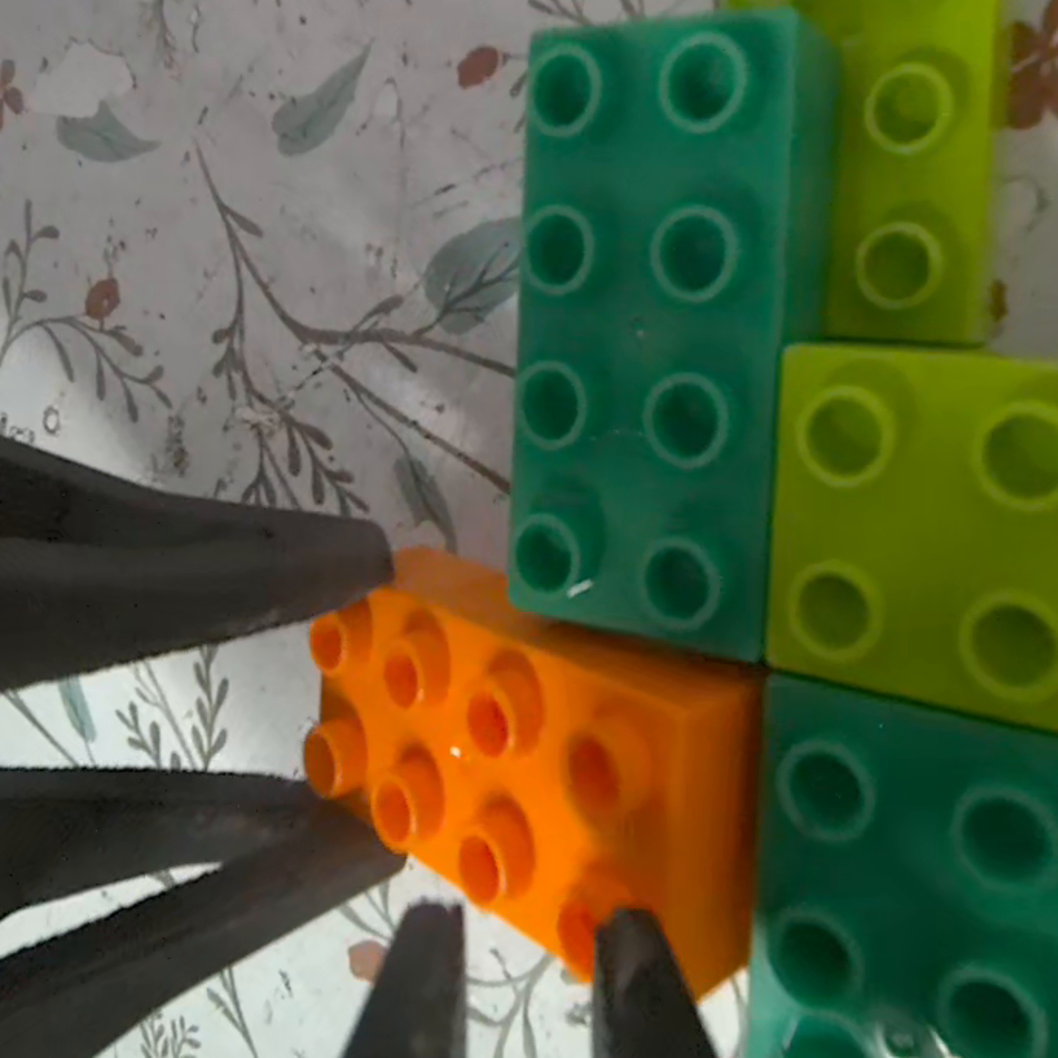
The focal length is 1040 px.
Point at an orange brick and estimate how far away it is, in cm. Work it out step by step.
Pixel: (545, 759)
Edges: (486, 908), (589, 630)
Span in pixels = √((589 − 486)² + (908 − 630)²) = 296 px
Actual span ≈ 3.4 cm
Depth = focal length × actual span ÷ span in pixels = 1040 × 3.4 ÷ 296 = 11.9 cm
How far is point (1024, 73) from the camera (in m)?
0.128
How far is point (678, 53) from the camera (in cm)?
10.9
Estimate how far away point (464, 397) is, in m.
0.173
